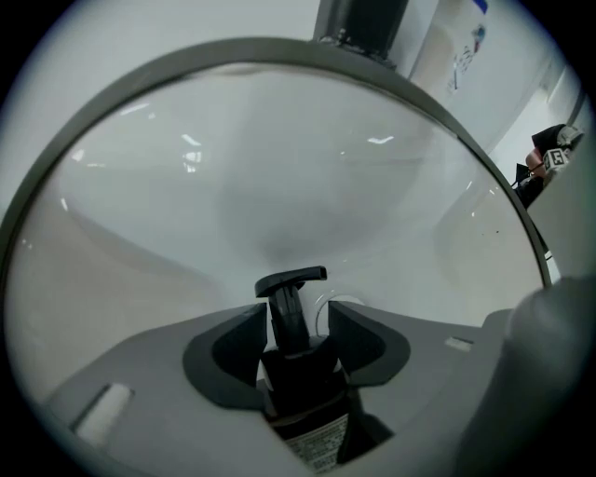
What's the z-distance of the white basin located at column 279, row 176 from the camera (millimeters)?
=> 120 mm
For this image, is the surface at column 233, row 280 less than 70 mm away from the camera? True or false?
=> false
Range to the surface at column 223, row 266 (millimeters)?
=> 113 mm
In three-dimensional space, how far apart are the surface at column 185, row 135 and the white basin located at column 279, row 176 (millimeters)?
=> 134 mm
Compute the depth of the surface at column 385, row 278 in camera coordinates. Use millimeters.
=> 124 mm
Compute the depth of the surface at column 278, row 233 in camera coordinates. Use millimeters.
=> 119 mm
